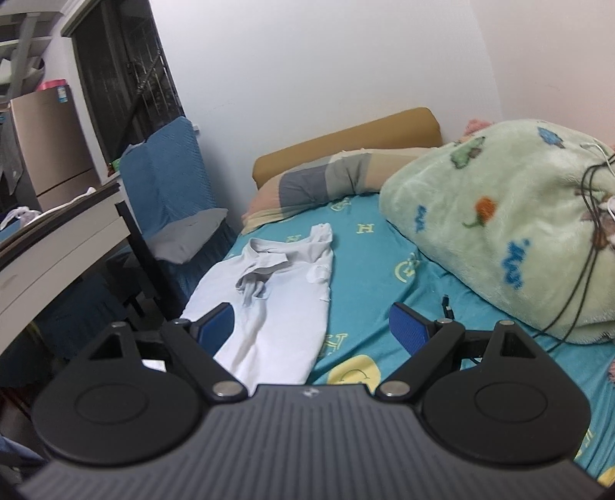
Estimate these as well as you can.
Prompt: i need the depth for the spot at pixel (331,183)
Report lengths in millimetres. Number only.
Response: 891

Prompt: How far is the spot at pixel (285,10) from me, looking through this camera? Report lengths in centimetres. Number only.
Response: 99.0

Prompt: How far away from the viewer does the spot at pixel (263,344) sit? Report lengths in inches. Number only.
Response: 16.0

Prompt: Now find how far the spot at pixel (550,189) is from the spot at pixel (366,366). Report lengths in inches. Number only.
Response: 13.9

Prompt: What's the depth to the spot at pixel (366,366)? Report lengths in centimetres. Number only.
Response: 33.2

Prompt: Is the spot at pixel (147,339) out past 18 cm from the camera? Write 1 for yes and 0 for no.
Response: 0

